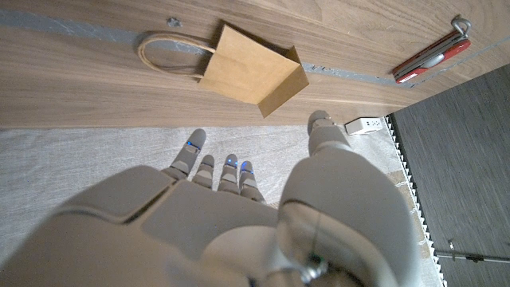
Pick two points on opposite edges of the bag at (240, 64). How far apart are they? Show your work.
Physical span ≈ 19.0 cm
Edge pixels: (165, 32), (298, 90)
Apparent span = sqrt((298 - 165)^2 + (90 - 32)^2) = 145 px
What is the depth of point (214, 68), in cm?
24.4
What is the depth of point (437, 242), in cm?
160.6
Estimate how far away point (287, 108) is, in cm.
48.1
